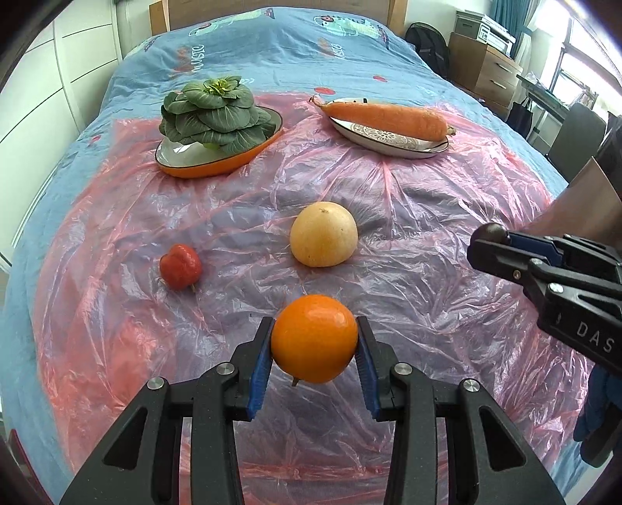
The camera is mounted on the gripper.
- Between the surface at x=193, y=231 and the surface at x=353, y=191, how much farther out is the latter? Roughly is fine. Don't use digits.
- Three centimetres.
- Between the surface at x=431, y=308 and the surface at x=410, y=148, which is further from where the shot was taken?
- The surface at x=410, y=148.
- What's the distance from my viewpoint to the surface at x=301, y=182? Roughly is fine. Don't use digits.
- Twenty-one centimetres.
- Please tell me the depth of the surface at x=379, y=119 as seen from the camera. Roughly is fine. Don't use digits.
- Twenty-seven centimetres.
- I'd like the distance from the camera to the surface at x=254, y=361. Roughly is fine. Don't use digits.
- Eight centimetres.
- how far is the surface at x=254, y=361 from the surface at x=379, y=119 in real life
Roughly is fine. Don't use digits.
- Thirty-one centimetres.
